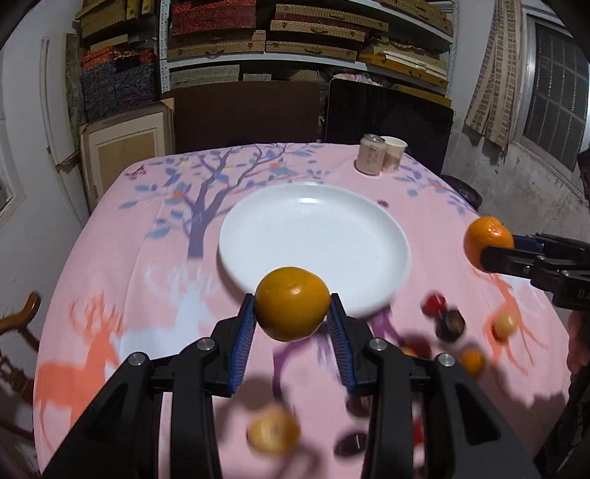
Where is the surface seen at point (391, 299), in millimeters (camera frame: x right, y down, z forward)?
(124, 77, 275)

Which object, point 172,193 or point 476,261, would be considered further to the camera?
point 172,193

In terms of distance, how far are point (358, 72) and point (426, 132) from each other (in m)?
0.637

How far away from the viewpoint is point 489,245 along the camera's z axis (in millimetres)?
125

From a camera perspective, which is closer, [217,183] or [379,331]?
[379,331]

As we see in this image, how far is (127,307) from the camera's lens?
0.221m

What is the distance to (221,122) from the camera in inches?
44.89

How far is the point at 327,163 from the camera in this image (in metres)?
0.559

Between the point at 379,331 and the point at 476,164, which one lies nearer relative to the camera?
the point at 379,331

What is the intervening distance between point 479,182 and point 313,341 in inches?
68.16

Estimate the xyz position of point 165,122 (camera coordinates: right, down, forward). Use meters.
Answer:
(-0.692, -0.634, 1.008)

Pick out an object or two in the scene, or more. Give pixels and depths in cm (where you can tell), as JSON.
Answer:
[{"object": "pink deer tablecloth", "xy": [142, 266], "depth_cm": 27.0}, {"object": "empty white plate", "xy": [313, 236], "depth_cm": 34.6}, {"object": "yellow-orange fruit", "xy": [292, 302], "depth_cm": 9.9}, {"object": "wooden chair", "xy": [13, 327]}]

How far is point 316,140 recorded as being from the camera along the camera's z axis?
1.342 m

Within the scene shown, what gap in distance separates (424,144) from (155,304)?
178.1 centimetres

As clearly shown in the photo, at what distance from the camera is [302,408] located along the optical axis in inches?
6.88

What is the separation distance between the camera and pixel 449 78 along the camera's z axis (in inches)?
46.01

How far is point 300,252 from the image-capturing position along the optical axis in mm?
320

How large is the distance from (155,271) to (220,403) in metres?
0.189
